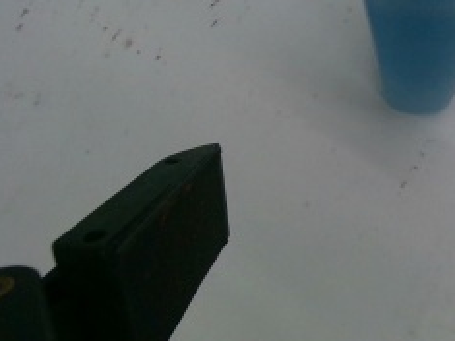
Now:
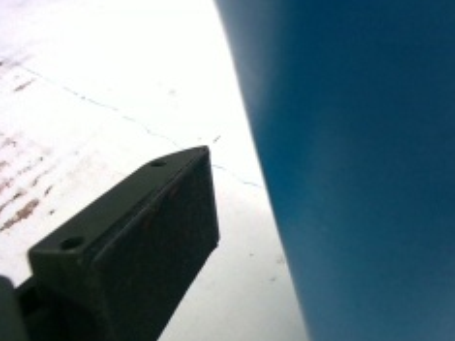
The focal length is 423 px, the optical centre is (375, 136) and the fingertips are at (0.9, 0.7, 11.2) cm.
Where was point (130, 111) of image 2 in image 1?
out of view
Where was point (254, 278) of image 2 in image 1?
[333, 20]
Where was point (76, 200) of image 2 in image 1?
out of view
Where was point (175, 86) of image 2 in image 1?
out of view
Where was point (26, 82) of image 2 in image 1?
out of view
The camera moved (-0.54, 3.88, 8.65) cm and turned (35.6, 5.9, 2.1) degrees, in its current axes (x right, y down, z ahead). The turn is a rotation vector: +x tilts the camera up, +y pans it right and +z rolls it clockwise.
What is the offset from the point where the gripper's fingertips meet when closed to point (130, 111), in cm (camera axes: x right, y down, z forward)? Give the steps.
In image 1: out of view, so can't triangulate
Depth by eye ≈ 22.4 cm
Right of the camera = (x − centre x) × depth / focal length = (130 − 375) × 22.4 / 423 = -13.0 cm
Down from the camera = (y − centre y) × depth / focal length = (111 − 136) × 22.4 / 423 = -1.3 cm
Offset = (right, down, depth) − fingertips = (-13.0, -1.3, 22.4) − (0.9, 0.7, 11.2) = (-13.9, -2.0, 11.2) cm
Between the fingers? no
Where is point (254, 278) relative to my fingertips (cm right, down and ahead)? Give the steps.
In image 1: (333, 20)
Lens distortion: small
Corrected for the turn = (333, 20) rotated by (-35.6, -5.9, -2.1) degrees = (286, 295)
Disparity in x = 286 − 254 = 32 px
Pixels from centre = 286 − 375 = -89 px
Depth = (focal length × move right − pixels from centre × move ahead) / disparity = (423 × (-0.54) − (-89) × 8.65) / 32 = (-228.42 − (-769.85)) / 32 = 541.43 / 32 = 16.9 cm
Right of the camera = (x − centre x) × depth / focal length = (254 − 375) × 16.9 / 423 = -4.8 cm
Down from the camera = (y − centre y) × depth / focal length = (278 − 136) × 16.9 / 423 = 5.7 cm
Offset = (right, down, depth) − fingertips = (-4.8, 5.7, 16.9) − (0.9, 0.7, 11.2) = (-5.7, 5.0, 5.7) cm
Between the fingers? no
